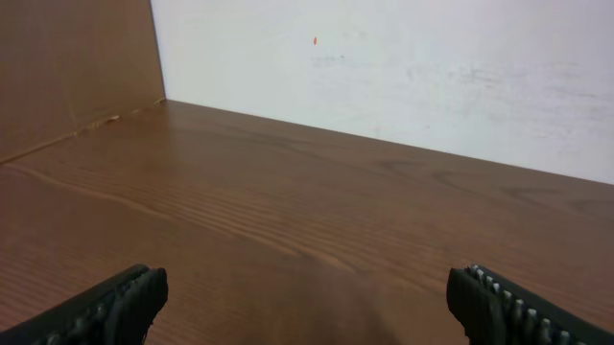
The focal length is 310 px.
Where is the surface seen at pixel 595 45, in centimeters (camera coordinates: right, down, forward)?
(42.5, -19.0, 45.9)

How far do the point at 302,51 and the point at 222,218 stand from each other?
36.8 cm

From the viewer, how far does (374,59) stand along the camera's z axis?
1.845 feet

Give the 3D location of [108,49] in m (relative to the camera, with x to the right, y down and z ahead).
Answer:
(-0.376, -0.233, 0.579)

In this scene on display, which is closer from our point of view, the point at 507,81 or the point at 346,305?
the point at 346,305

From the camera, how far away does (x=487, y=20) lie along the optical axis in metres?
0.48

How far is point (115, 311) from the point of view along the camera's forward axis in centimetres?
7.3

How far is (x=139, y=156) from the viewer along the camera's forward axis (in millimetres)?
500

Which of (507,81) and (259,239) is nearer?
(259,239)

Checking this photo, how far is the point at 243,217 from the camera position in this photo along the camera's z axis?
390 millimetres

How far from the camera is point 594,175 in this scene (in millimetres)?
539

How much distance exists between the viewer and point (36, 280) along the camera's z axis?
0.953 feet

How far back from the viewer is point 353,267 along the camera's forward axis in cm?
33.0

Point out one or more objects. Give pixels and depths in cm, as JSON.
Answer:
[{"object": "brown side panel", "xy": [66, 66], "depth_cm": 51.6}]

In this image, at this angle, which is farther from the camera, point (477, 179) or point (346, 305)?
point (477, 179)

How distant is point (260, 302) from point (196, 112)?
1.671 feet

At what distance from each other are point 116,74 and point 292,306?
1.900 feet

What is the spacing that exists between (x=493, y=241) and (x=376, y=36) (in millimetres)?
377
